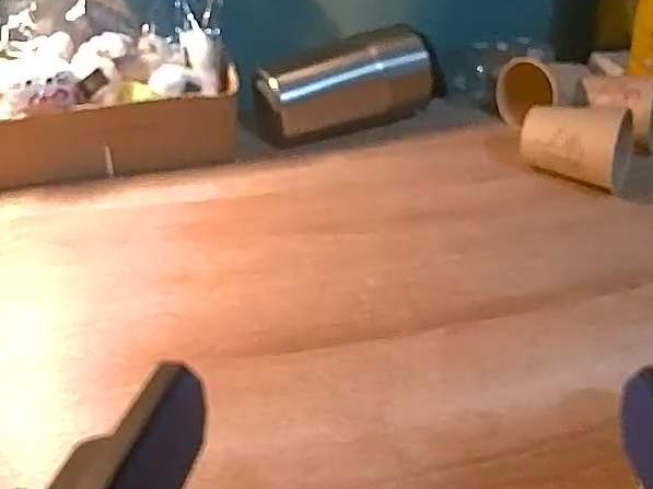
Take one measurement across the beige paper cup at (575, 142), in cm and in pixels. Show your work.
True size ≈ 5.9 cm
Opposite edges: (565, 176), (587, 107)
Size in pixels = √((587 − 565)² + (176 − 107)²) = 72 px
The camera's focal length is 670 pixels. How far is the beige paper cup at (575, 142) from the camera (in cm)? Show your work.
Distance = focal length × true size ÷ size in pixels = 670 × 5.9 ÷ 72 = 54.9 cm
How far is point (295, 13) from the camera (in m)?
0.652
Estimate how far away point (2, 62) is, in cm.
45.2
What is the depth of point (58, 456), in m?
0.283
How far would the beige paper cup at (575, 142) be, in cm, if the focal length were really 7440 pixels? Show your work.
Distance = focal length × true size ÷ size in pixels = 7440 × 5.9 ÷ 72 = 609.7 cm
